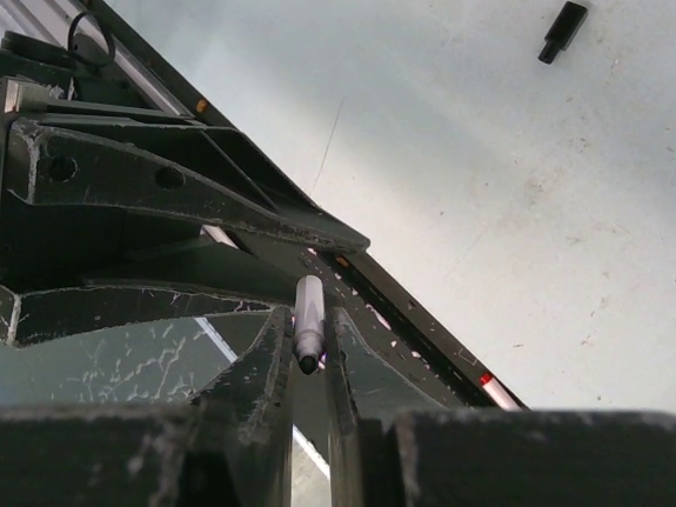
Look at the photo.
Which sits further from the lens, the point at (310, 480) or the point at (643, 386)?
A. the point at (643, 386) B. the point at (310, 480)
B
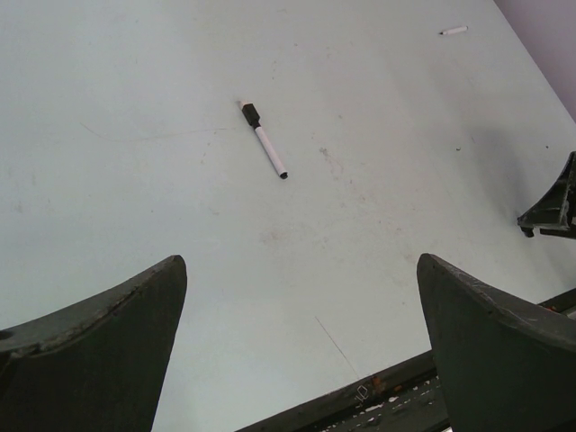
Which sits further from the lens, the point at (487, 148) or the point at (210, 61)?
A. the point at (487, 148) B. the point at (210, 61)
A
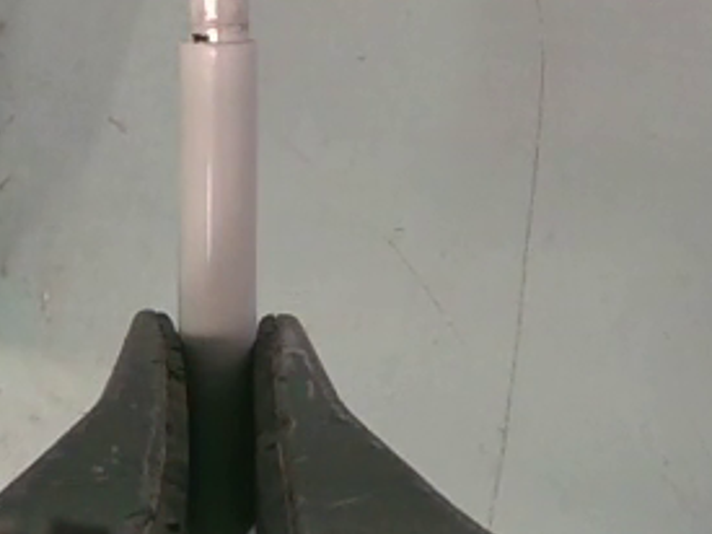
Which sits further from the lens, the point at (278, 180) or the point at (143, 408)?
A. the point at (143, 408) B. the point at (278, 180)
B
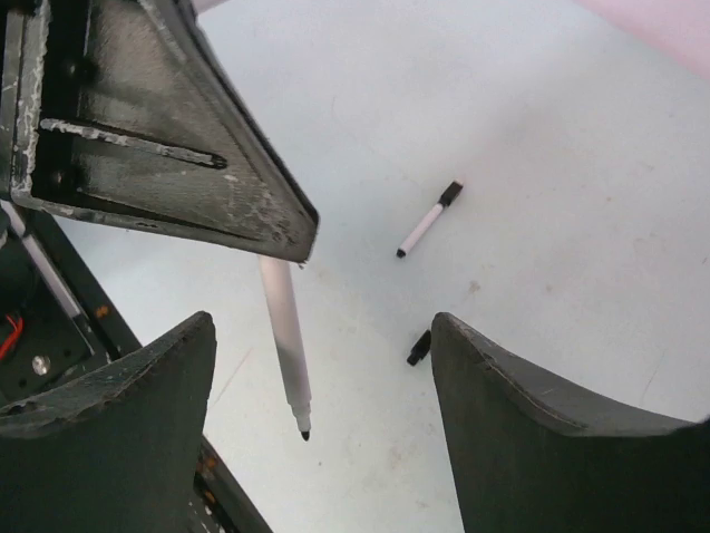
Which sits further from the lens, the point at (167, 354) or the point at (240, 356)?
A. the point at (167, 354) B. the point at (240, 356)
B
